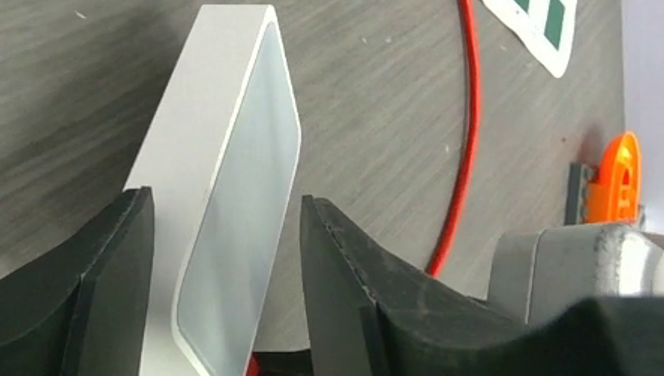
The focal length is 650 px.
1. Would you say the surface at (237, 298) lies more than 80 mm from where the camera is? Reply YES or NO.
YES
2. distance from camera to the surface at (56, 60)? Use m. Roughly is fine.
~0.18 m
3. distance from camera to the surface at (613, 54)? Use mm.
~654 mm
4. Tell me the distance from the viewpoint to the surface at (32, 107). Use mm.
~173 mm
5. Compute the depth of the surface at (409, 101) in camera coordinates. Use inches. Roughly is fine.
~14 in
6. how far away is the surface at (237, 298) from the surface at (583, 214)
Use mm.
~473 mm
